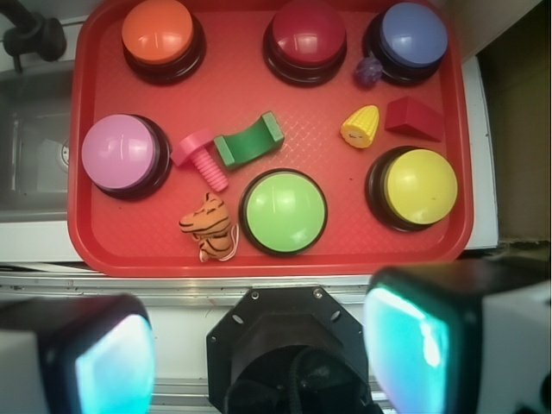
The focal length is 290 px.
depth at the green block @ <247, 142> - 0.267 m
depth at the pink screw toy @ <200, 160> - 0.259 m
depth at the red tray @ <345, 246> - 0.280 m
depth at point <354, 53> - 0.289 m
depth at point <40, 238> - 0.279 m
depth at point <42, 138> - 0.284 m
